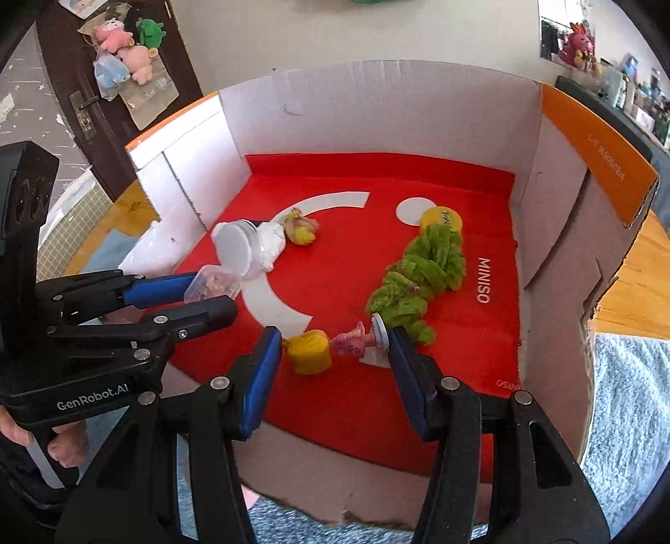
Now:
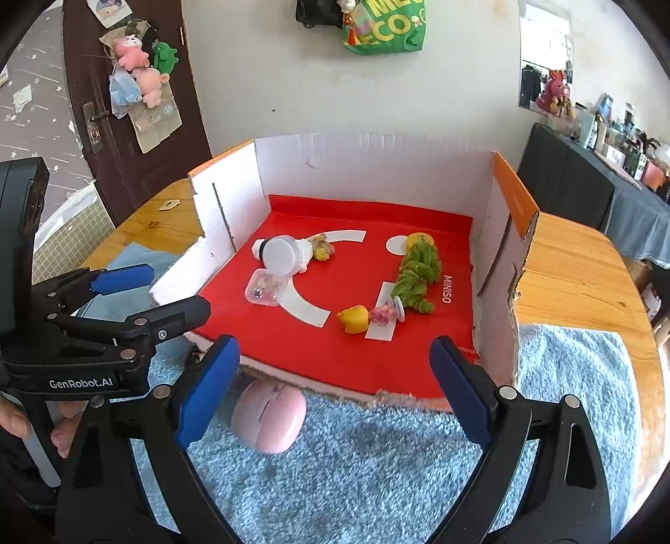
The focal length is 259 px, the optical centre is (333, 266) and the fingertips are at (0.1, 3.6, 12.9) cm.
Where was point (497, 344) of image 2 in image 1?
[557, 385]
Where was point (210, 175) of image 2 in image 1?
[157, 142]
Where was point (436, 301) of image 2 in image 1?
[467, 302]
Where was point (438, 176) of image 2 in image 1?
[465, 115]
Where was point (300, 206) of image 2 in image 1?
[288, 166]
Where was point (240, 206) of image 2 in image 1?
[205, 174]
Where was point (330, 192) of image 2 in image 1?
[322, 144]
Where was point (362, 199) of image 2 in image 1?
[365, 150]
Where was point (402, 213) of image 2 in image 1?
[419, 166]
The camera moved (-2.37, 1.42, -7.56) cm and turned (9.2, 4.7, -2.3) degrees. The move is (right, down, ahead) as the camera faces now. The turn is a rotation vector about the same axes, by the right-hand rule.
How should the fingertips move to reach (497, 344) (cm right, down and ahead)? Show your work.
In image 1: (557, 385)
Lens distortion: too large to triangulate
Depth by eye ≈ 14.2 cm
Right of the camera ≈ 11.0 cm
Down from the camera ≈ 5.2 cm
From the fingertips = (right, down, depth) - fingertips = (11.0, 5.2, 14.2) - (0.1, 3.6, 12.9) = (10.9, 1.6, 1.3) cm
Would closing now pinch that exact spot? no
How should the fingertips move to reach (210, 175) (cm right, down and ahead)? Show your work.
In image 1: (157, 142)
Lens distortion: too large to triangulate
Depth by eye ≈ 23.2 cm
Right of the camera ≈ -12.6 cm
Down from the camera ≈ -9.4 cm
From the fingertips = (right, down, depth) - fingertips = (-12.6, -9.4, 23.2) - (0.1, 3.6, 12.9) = (-12.7, -13.0, 10.3) cm
Would closing now pinch that exact spot? no
